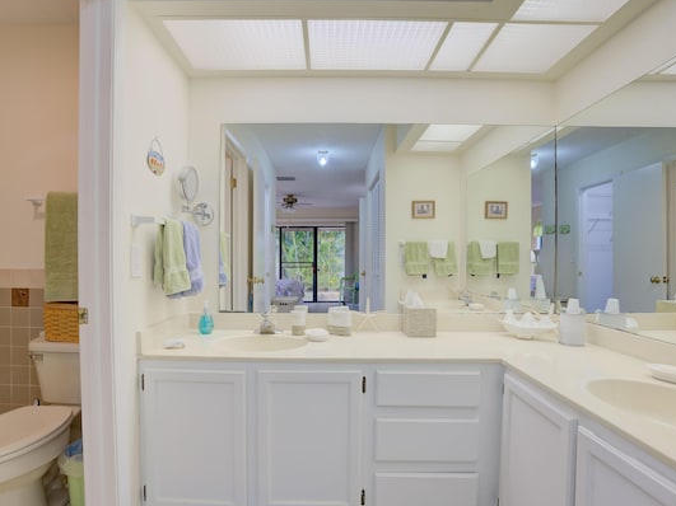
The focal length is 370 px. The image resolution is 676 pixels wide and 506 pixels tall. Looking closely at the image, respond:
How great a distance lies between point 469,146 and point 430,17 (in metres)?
0.80

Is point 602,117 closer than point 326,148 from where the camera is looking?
Yes

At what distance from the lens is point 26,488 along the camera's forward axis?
1.58m

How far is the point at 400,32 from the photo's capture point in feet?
5.80

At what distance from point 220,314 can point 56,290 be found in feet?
2.63

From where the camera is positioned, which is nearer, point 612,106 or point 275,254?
point 612,106

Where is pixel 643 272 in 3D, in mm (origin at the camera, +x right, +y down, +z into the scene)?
(1294, 85, 1609)

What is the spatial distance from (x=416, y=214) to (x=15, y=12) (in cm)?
245

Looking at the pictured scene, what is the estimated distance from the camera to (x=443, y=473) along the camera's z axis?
160 cm

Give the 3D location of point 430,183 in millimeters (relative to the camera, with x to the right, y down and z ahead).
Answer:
(555, -415, 2242)

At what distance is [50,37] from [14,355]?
1823 millimetres

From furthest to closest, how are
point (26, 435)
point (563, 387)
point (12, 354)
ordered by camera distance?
point (12, 354) > point (26, 435) > point (563, 387)

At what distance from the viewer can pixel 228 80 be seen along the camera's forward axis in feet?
6.96

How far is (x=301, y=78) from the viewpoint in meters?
2.12

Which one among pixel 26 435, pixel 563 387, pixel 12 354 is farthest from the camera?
pixel 12 354

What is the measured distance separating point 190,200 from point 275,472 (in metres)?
1.42

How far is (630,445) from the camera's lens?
957 mm

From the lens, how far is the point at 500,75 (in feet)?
6.97

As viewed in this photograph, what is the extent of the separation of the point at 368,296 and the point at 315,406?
2.65 ft

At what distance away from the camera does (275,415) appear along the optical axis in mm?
1595

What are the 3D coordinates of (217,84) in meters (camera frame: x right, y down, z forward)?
(-0.70, -0.97, 2.12)

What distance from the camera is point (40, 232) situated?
2.07 meters

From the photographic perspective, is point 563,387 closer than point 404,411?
Yes
